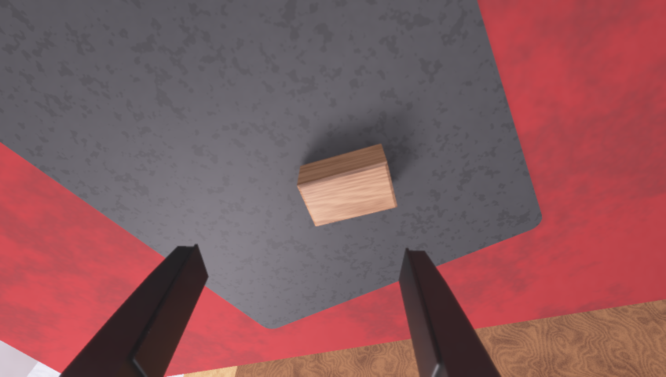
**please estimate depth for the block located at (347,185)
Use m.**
0.150 metres.

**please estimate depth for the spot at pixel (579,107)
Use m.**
0.152 metres.

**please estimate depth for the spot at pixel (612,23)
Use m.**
0.130 metres.

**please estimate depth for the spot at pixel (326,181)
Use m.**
0.149 metres.

